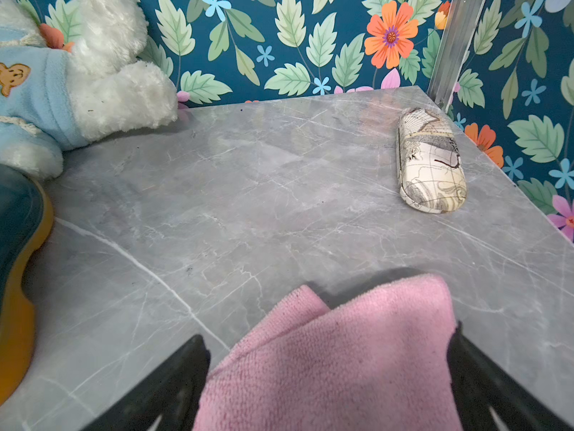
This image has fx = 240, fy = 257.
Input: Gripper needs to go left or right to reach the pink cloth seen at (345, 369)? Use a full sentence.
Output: With respect to the fingers, the pink cloth seen at (345, 369) is located on the right.
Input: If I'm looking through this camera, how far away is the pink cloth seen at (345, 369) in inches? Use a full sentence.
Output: The photo places the pink cloth seen at (345, 369) at a depth of 5.0 inches.
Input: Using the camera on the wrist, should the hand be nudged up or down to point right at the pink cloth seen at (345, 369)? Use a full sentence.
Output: In the camera picture, the vertical way to aim at the pink cloth seen at (345, 369) is down.
